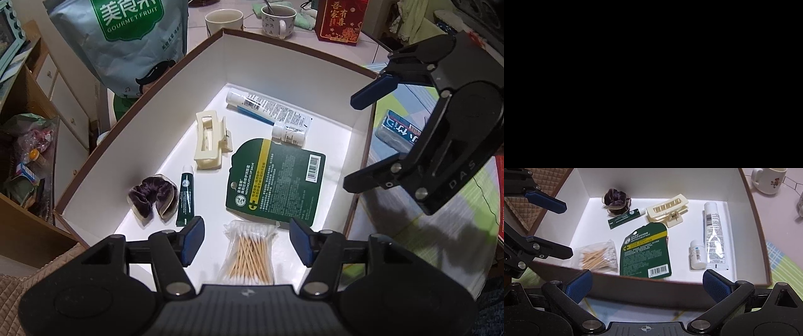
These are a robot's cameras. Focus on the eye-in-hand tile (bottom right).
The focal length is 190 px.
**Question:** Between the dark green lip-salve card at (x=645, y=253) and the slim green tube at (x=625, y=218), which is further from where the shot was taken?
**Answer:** The slim green tube, I'd say.

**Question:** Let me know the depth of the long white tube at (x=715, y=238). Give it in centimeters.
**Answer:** The long white tube at (x=715, y=238) sits about 32.6 cm away.

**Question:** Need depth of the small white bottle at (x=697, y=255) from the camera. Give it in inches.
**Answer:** Depth: 11.8 in.

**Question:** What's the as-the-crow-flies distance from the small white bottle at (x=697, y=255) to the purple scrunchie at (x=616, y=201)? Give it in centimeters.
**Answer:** ~19.9 cm

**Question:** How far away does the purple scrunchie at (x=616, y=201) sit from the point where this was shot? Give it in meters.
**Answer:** 0.388 m from the camera.

